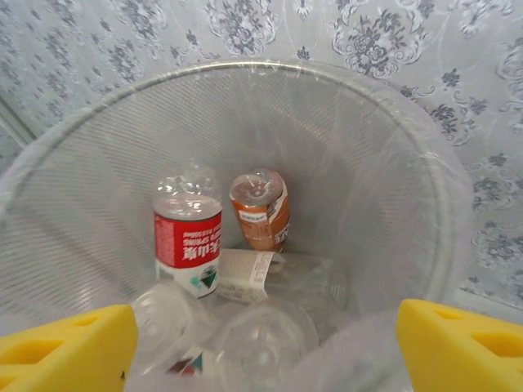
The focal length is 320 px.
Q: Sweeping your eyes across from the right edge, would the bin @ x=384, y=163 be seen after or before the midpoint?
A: before
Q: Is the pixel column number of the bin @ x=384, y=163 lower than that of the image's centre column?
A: no
